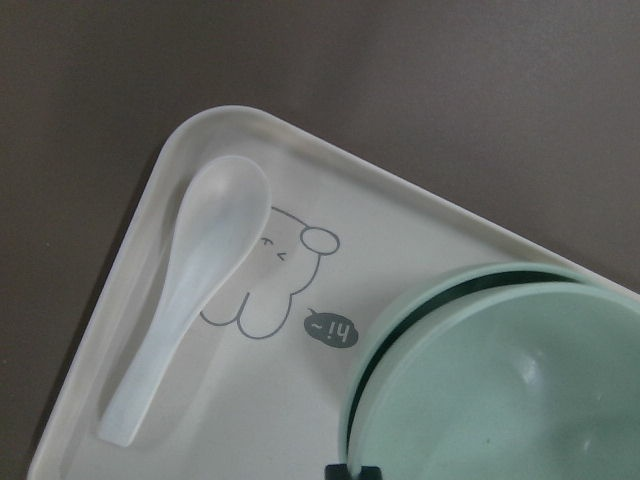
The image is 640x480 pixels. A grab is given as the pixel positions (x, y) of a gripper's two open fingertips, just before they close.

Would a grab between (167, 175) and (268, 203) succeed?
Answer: No

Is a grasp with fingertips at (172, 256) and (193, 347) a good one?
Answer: No

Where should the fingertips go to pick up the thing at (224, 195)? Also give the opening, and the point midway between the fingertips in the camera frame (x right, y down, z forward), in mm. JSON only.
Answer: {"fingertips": [[136, 284], [227, 320]], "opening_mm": 44, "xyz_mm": [-63, 28, 213]}

